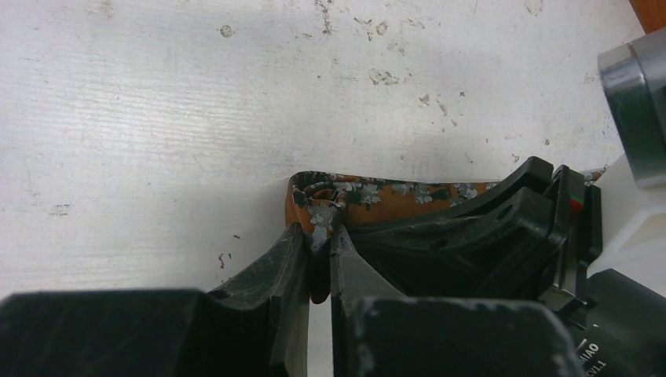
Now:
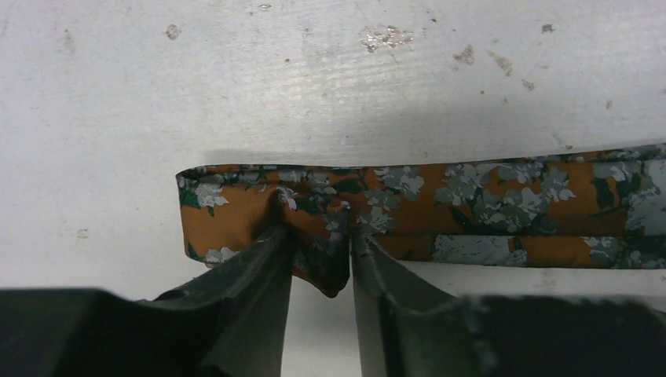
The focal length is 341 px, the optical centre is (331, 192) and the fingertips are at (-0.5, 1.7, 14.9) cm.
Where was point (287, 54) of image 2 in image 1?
[319, 72]
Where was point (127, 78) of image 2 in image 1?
[169, 57]
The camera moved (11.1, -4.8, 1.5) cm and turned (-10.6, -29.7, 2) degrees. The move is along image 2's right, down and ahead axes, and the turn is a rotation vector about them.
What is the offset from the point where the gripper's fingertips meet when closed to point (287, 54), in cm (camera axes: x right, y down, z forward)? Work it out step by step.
In image 1: (319, 72)
Lens distortion: small
With the camera's turn undone = (319, 72) rotated by (10.6, 29.7, -2) degrees = (512, -31)
Disparity in x = 512 - 287 = 225 px
Pixels from centre = 512 - 331 = 181 px
Depth = (focal length * move right - pixels from centre * move ahead) / disparity = (341 * 11.1 - 181 * 1.5) / 225 = (3785.1 - 271.5) / 225 = 3513.6 / 225 = 15.6 cm
Right of the camera = (x - centre x) * depth / focal length = (287 - 331) * 15.6 / 341 = -2.0 cm
Down from the camera = (y - centre y) * depth / focal length = (54 - 192) * 15.6 / 341 = -6.3 cm
Offset = (right, down, depth) - fingertips = (-2.0, -6.3, 15.6) - (-0.5, 1.7, 14.9) = (-1.5, -8.0, 0.7) cm
Would closing now pinch that exact spot? no
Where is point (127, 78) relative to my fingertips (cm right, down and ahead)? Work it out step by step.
In image 1: (169, 57)
Lens distortion: small
With the camera's turn undone = (169, 57) rotated by (10.6, 29.7, -2) degrees = (346, -2)
Disparity in x = 346 - 127 = 219 px
Pixels from centre = 346 - 331 = 15 px
Depth = (focal length * move right - pixels from centre * move ahead) / disparity = (341 * 11.1 - 15 * 1.5) / 219 = (3785.1 - 22.5) / 219 = 3762.6 / 219 = 17.2 cm
Right of the camera = (x - centre x) * depth / focal length = (127 - 331) * 17.2 / 341 = -10.3 cm
Down from the camera = (y - centre y) * depth / focal length = (78 - 192) * 17.2 / 341 = -5.8 cm
Offset = (right, down, depth) - fingertips = (-10.3, -5.8, 17.2) - (-0.5, 1.7, 14.9) = (-9.8, -7.5, 2.3) cm
Would closing now pinch that exact spot? no
